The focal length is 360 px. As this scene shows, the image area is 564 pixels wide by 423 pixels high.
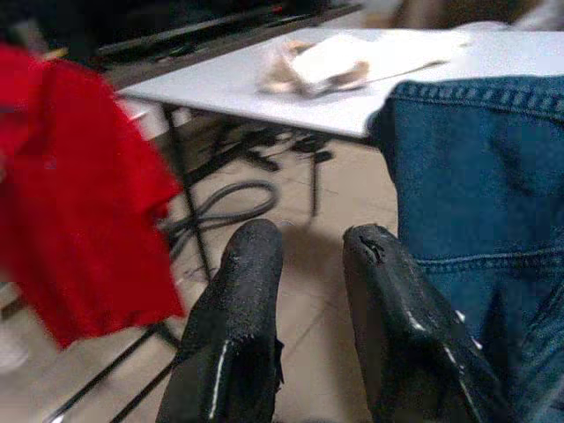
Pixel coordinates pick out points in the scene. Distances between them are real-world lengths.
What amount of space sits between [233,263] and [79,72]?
23.22 inches

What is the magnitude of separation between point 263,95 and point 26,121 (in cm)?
36.7

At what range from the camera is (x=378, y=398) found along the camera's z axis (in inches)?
2.58

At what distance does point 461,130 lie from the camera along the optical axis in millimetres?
243

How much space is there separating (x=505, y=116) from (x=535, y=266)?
9.7 cm

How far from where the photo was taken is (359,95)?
547mm

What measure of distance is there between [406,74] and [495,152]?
0.439 meters

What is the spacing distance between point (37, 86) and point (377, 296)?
24.94 inches

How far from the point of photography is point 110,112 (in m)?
0.561

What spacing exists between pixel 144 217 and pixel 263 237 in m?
0.635

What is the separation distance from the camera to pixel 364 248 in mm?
80

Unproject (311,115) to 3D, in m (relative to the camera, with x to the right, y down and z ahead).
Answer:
(0.036, -0.135, 0.504)

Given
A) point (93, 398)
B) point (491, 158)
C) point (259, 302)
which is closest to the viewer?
point (259, 302)

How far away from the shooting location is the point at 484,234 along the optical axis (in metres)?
0.242

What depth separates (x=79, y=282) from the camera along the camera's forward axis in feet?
2.284

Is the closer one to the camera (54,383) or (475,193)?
(475,193)

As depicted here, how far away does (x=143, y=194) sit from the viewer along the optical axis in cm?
61.8

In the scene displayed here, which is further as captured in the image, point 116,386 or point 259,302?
point 116,386

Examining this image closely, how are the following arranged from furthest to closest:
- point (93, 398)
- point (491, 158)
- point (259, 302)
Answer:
1. point (93, 398)
2. point (491, 158)
3. point (259, 302)

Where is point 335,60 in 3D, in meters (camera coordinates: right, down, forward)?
(0.077, -0.234, 0.557)

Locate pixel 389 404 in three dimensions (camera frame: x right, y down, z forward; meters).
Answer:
(0.019, 0.035, 0.064)

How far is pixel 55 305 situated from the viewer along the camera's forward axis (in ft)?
2.316
